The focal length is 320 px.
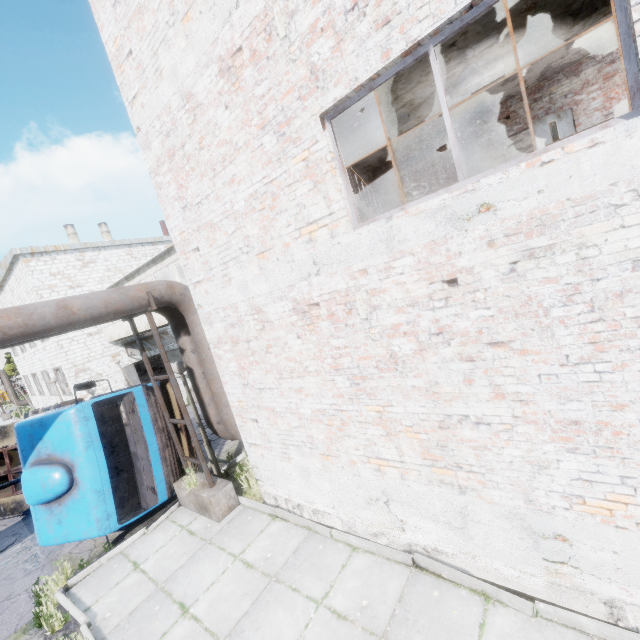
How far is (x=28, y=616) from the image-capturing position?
5.91 m

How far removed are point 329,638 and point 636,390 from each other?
14.7 ft

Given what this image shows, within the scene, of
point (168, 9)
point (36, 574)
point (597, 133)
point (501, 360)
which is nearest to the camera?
point (597, 133)

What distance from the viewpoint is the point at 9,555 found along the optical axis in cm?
809

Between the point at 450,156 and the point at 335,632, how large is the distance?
12.6 m

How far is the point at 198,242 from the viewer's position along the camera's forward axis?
5895 millimetres

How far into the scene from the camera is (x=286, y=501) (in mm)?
6527

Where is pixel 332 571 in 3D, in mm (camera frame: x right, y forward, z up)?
(194, 4961, -3899)

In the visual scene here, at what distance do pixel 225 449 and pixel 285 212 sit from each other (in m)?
8.65

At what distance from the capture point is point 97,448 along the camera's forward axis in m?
6.95

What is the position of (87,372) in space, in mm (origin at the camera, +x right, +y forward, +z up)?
(-15156, 20859, -3422)

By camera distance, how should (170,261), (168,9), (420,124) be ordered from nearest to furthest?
(168,9), (420,124), (170,261)

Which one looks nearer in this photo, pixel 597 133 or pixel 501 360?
pixel 597 133

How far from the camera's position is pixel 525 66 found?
793cm

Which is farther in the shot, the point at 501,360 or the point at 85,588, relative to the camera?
the point at 85,588

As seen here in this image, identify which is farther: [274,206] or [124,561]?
[124,561]

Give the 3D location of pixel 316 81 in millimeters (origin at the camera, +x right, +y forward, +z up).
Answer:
(-40, 3693, 2753)

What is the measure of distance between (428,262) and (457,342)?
37.1 inches

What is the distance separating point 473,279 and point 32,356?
3334 centimetres

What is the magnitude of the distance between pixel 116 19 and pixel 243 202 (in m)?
4.17

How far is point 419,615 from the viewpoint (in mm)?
4004

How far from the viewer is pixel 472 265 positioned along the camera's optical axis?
324cm

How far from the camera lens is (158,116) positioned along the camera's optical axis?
5582mm
